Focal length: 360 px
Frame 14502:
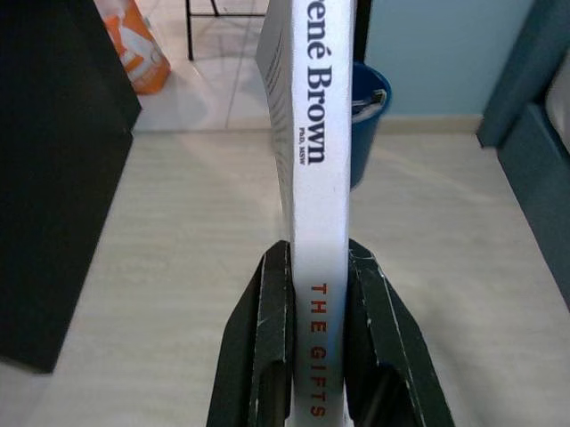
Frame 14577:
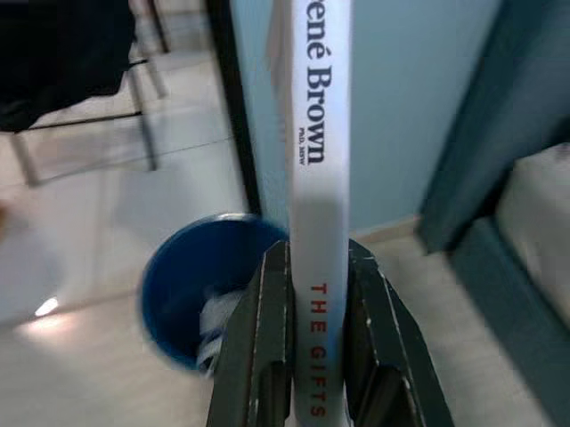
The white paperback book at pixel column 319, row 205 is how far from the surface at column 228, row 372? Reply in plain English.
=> A straight line from the surface at column 228, row 372 to the white paperback book at pixel column 319, row 205 would be 33 millimetres long.
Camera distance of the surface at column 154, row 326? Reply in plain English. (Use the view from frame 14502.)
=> The surface at column 154, row 326 has a depth from the camera of 833 millimetres.
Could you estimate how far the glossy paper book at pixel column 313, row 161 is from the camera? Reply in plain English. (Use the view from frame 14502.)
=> The estimated depth of the glossy paper book at pixel column 313, row 161 from the camera is 70 millimetres.
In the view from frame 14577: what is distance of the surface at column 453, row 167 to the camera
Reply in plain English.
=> In camera coordinates, the surface at column 453, row 167 has a depth of 742 millimetres.
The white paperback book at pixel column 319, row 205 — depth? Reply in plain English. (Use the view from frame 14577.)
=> Judging by eye, the white paperback book at pixel column 319, row 205 is 67 millimetres from the camera.
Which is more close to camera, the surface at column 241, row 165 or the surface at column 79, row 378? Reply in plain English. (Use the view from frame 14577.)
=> Of the surface at column 241, row 165 and the surface at column 79, row 378, the one in front from the camera's view is the surface at column 241, row 165.
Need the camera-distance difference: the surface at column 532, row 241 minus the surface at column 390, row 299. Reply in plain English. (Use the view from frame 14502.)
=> The camera's distance to the surface at column 532, row 241 is greater than its distance to the surface at column 390, row 299 by 818 millimetres.
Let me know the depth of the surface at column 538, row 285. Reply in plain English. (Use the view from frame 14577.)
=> The surface at column 538, row 285 is at a depth of 645 millimetres.
